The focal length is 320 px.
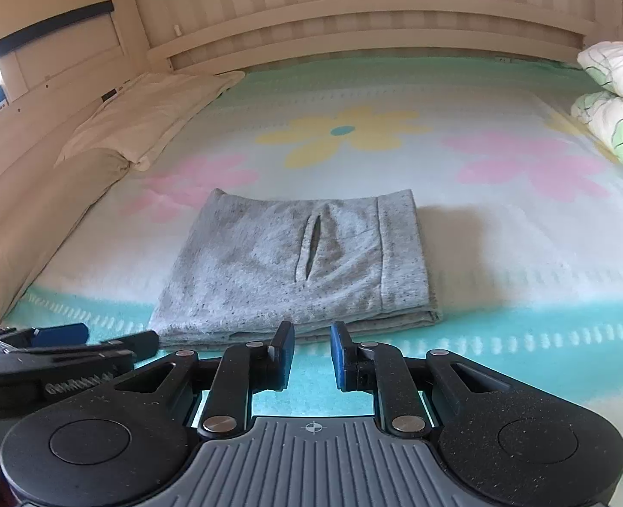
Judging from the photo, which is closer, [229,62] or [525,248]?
[525,248]

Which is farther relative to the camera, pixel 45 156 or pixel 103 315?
pixel 45 156

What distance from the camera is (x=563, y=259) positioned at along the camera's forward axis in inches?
11.23

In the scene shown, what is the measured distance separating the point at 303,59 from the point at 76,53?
828mm

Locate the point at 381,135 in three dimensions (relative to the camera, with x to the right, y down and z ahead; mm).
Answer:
(128, -216, 559)

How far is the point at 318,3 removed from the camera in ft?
2.833

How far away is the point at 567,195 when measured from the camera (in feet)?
1.162

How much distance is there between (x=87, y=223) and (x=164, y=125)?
38.2cm

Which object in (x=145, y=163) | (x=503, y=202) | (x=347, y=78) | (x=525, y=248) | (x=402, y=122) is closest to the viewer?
(x=525, y=248)

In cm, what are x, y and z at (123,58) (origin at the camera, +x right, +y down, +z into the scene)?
(-71.1, -74.9, 91.3)

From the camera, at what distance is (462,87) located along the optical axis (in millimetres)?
686

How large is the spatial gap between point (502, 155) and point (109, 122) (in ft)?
3.289

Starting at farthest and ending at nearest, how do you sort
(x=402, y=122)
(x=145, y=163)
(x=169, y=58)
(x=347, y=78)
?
1. (x=169, y=58)
2. (x=347, y=78)
3. (x=145, y=163)
4. (x=402, y=122)

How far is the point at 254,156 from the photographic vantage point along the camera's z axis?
1.966ft

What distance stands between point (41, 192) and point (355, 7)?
3.519 ft

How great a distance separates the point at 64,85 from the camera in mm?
706

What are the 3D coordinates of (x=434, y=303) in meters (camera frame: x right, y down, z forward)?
(0.105, 0.042, 0.261)

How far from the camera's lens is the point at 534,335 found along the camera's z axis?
0.243 meters

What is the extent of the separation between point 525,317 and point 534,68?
1006mm

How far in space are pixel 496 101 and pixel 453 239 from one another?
50.1 centimetres

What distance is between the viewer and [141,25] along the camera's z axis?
94.3 centimetres

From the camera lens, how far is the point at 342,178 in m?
0.481

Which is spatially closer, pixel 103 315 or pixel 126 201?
pixel 103 315
